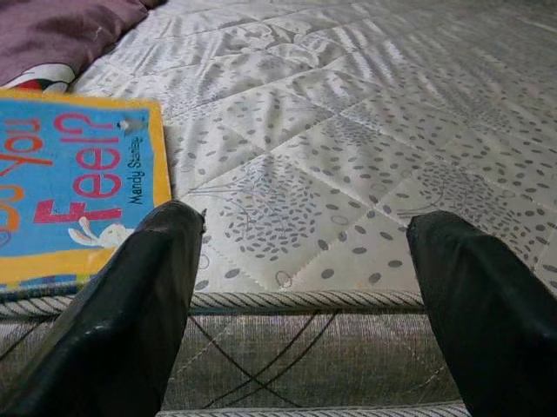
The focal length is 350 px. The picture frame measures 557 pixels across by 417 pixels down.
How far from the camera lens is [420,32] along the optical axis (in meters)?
0.627

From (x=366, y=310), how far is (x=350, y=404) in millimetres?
57

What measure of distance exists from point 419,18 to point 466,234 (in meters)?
0.778

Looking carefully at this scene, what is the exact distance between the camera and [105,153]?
255 mm

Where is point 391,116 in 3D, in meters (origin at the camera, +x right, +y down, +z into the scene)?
(0.116, -0.091, 0.365)

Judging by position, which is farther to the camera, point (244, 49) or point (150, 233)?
point (244, 49)

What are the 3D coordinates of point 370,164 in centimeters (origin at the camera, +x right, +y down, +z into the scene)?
(7.7, -3.4, 29.6)

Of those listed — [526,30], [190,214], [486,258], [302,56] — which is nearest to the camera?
[486,258]

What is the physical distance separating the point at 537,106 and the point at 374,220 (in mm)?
323

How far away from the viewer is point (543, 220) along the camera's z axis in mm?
261

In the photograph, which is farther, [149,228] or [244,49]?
[244,49]

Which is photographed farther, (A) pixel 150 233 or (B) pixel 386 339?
(B) pixel 386 339

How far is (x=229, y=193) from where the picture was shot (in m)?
0.257

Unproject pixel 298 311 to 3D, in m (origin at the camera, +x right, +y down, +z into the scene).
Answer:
(0.011, 0.058, 0.193)

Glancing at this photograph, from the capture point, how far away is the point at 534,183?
0.965 feet

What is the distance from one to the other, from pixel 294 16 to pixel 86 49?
37.8cm

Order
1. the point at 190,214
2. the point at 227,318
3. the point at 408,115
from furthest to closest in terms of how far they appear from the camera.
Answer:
the point at 408,115
the point at 227,318
the point at 190,214

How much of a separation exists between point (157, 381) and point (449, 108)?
41.5 cm

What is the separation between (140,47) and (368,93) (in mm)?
302

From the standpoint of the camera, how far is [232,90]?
1.261 ft

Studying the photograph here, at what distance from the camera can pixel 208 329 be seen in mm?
184

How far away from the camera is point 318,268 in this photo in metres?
0.212

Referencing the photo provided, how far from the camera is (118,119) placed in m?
0.283
